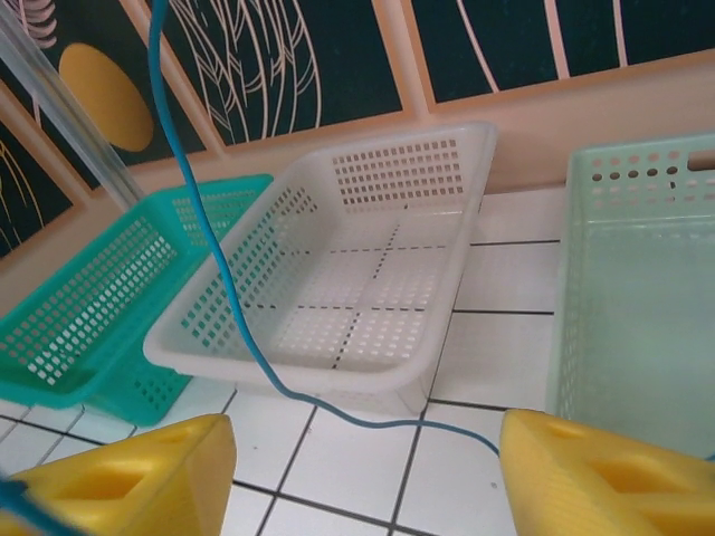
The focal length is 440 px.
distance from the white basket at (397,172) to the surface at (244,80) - 10.3 inches
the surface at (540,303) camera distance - 15.8 inches
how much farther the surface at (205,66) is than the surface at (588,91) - 5.8 inches
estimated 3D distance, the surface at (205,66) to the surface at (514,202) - 18.2 inches
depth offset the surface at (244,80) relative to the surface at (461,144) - 4.8 inches
